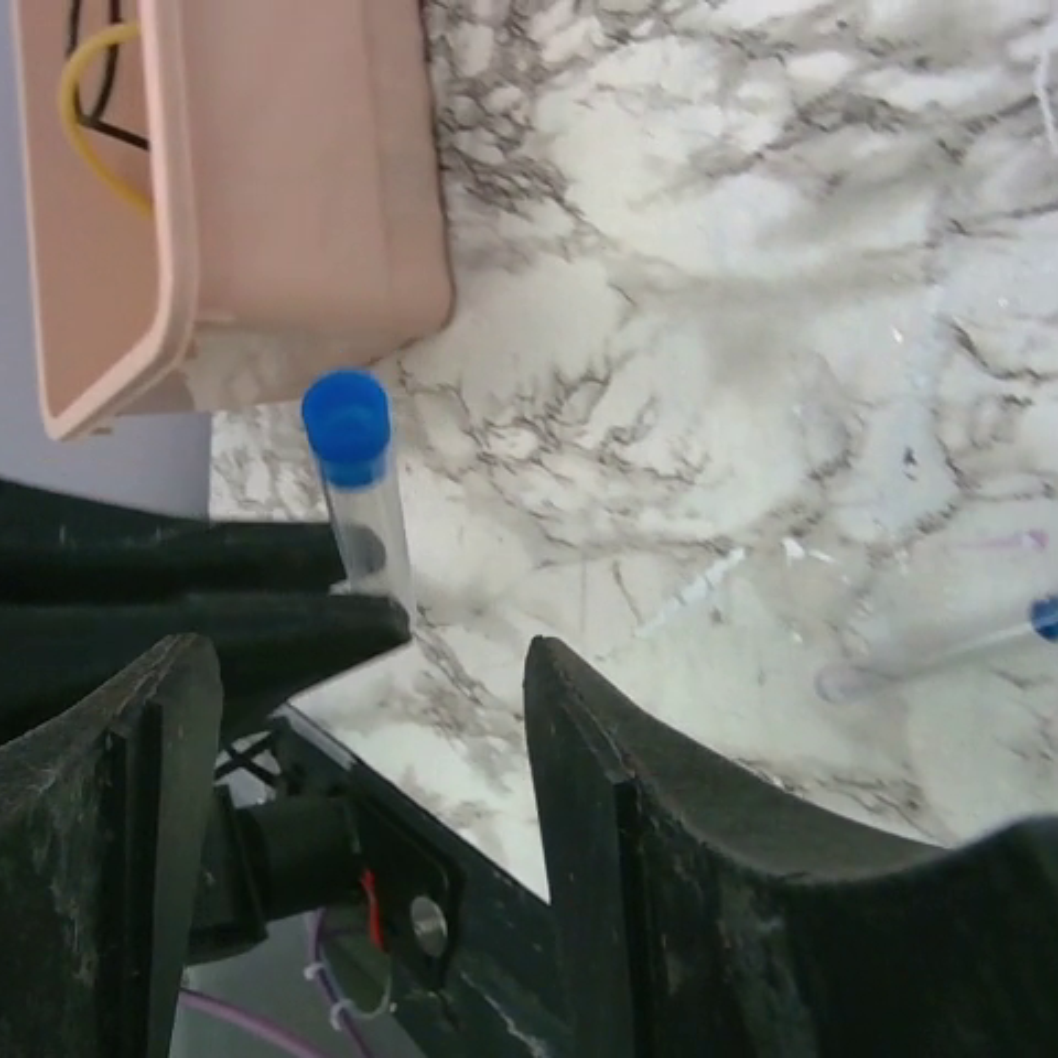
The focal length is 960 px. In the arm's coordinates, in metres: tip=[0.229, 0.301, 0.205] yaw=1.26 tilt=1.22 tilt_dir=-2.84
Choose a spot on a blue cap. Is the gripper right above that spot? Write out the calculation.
Blue cap: pixel (347, 402)
Spot straight below the gripper: (998, 602)
Offset right in the image ≈ 0.007 m (measured parallel to the ground, though from here the point appears left of the landing spot)
Offset up in the image ≈ 0.038 m
Image right, in the arm's axes = (cos(yaw), sin(yaw)) = (cos(1.26), sin(1.26)) = (0.306, 0.952)
Image up, in the arm's axes = (-sin(yaw), cos(yaw)) = (-0.952, 0.306)
Move = offset right × image right + offset up × image up = 0.007 × (0.306, 0.952) + 0.038 × (-0.952, 0.306) = (-0.034, 0.018) m
New position = tip + move = (0.229, 0.301) + (-0.034, 0.018) = (0.195, 0.319) m
Length of the move = √((-0.034)² + 0.018²) = 0.038 m
Lined up (within 0.02 m)? 0.038 ≥ 0.02, so no
